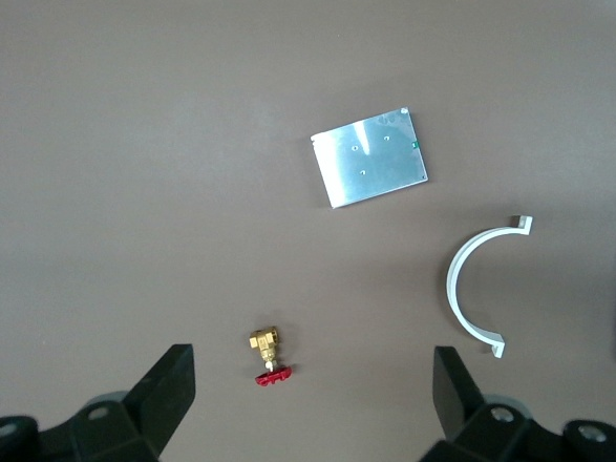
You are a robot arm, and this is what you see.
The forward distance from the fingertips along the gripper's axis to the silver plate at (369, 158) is 37.3 centimetres.
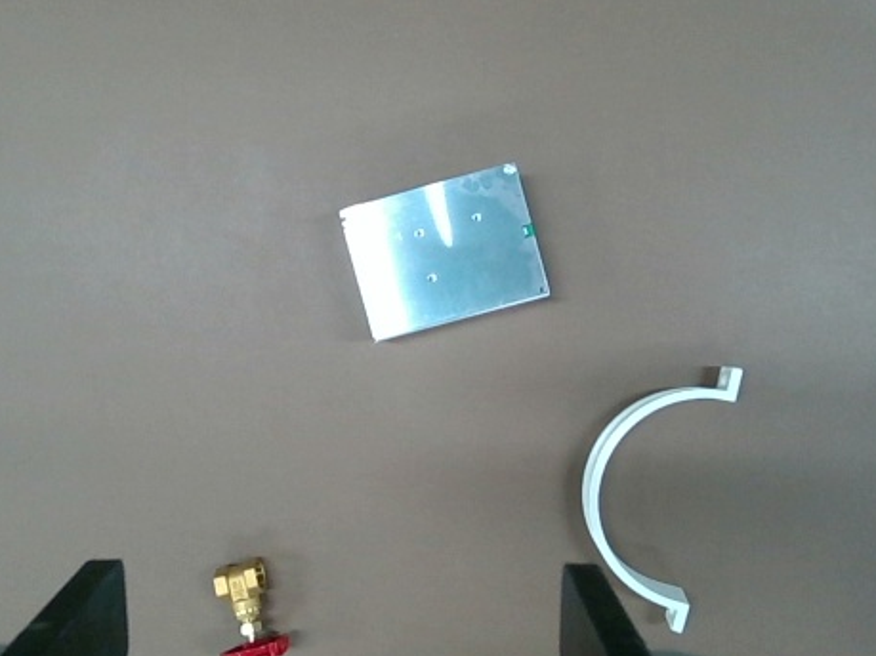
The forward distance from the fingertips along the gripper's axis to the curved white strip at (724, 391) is 36.8 centimetres.
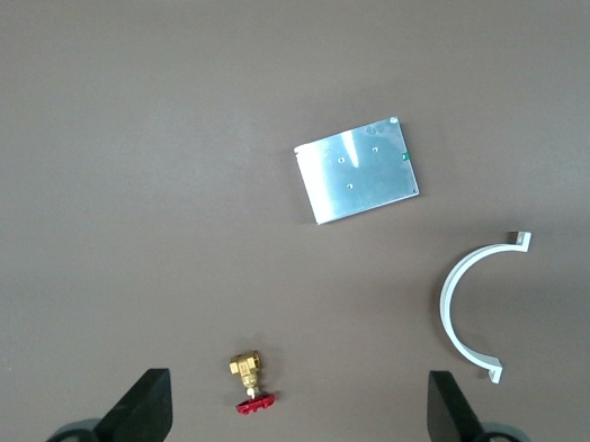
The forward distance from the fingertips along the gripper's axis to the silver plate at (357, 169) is 37.6 centimetres.
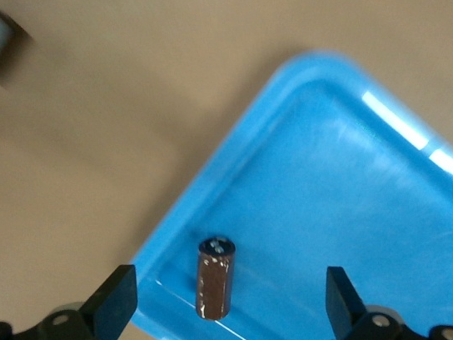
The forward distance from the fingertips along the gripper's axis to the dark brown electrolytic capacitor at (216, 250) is 8.4 centimetres.
